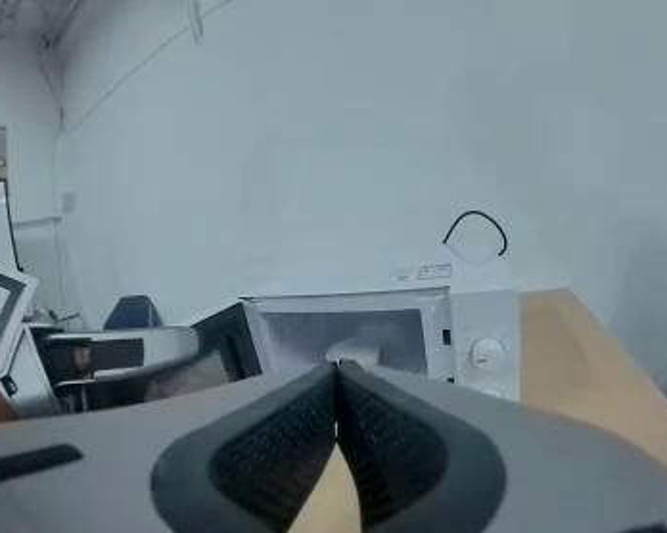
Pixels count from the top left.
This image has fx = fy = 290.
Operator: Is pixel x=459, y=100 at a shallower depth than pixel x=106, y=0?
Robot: yes
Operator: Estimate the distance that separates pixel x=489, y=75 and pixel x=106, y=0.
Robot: 2380 mm
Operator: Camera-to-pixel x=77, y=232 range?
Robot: 1721 mm
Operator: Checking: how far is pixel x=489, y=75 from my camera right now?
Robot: 646 mm
